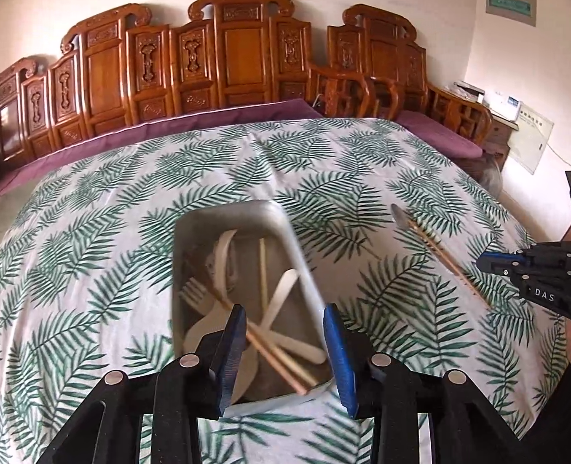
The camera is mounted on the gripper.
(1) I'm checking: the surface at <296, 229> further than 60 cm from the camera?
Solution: no
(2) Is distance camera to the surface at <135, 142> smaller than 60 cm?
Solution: no
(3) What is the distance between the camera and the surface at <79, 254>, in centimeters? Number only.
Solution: 28.8
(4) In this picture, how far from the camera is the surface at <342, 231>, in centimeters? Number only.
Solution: 34.3
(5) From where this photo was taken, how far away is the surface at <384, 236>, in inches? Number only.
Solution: 13.4
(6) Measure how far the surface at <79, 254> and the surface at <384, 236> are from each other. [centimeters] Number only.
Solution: 44.0
